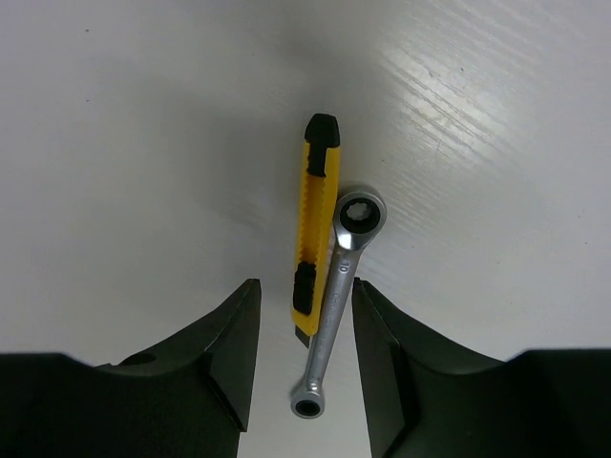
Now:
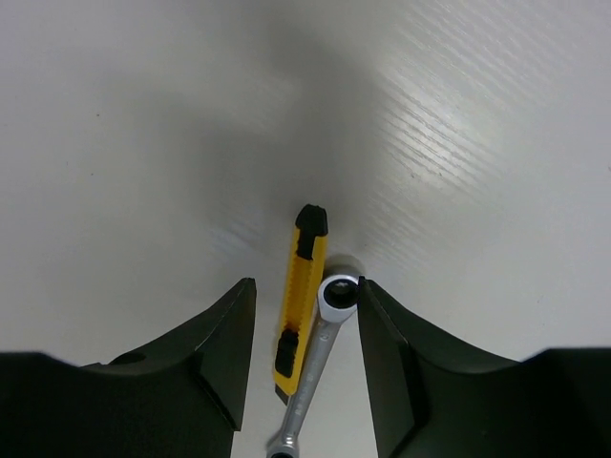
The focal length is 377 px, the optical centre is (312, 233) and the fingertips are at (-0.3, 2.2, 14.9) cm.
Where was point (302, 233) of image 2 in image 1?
[312, 147]
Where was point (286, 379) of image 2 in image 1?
[306, 317]
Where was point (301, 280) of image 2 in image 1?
[314, 201]
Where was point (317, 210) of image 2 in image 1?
[327, 118]
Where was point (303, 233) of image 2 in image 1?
[313, 147]
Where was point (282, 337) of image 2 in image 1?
[298, 270]
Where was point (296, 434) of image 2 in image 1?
[320, 380]
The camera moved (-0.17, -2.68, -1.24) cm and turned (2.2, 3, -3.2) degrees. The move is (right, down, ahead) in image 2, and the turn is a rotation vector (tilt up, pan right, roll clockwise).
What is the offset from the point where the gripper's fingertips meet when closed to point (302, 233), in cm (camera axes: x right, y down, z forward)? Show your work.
Match in image 1: (312, 147)
Lens distortion: small
Without the rotation = (312, 147) rotated by (-2.2, -3, 3.2) degrees = (297, 162)
Shift in y = 162 − 233 = -71 px
Pixels from centre = 162 − 233 = -71 px
Depth = (focal length × move down − pixels from centre × move ahead) ÷ shift = (377 × (-2.68) − (-71) × (-1.24)) ÷ (-71) = (-1010.36 − 88.04) ÷ (-71) = -1098.4 ÷ (-71) = 15.5 cm
Right of the camera = (x − centre x) × depth ÷ focal length = (302 − 312) × 15.5 ÷ 377 = -0.4 cm
Down from the camera = (y − centre y) × depth ÷ focal length = (233 − 233) × 15.5 ÷ 377 = 0.0 cm
From the fingertips = (right, down, depth) − fingertips = (-0.4, 0.0, 15.5) − (-0.3, 2.2, 14.9) = (-0.1, -2.2, 0.6) cm
If I closed now, would that point be between the fingertips? no
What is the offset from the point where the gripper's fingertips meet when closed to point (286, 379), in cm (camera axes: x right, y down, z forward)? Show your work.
Match in image 1: (306, 317)
Lens distortion: small
Without the rotation = (306, 317) rotated by (-2.2, -3, 3.2) degrees = (281, 332)
Shift in y = 332 − 379 = -47 px
Pixels from centre = 332 − 233 = 99 px
Depth = (focal length × move down − pixels from centre × move ahead) ÷ shift = (377 × (-2.68) − 99 × (-1.24)) ÷ (-47) = (-1010.36 − (-122.76)) ÷ (-47) = -887.6 ÷ (-47) = 18.9 cm
Right of the camera = (x − centre x) × depth ÷ focal length = (286 − 312) × 18.9 ÷ 377 = -1.3 cm
Down from the camera = (y − centre y) × depth ÷ focal length = (379 − 233) × 18.9 ÷ 377 = 7.3 cm
From the fingertips = (right, down, depth) − fingertips = (-1.3, 7.3, 18.9) − (-0.3, 2.2, 14.9) = (-1.0, 5.1, 4.0) cm
If I closed now, would that point be between the fingertips? no
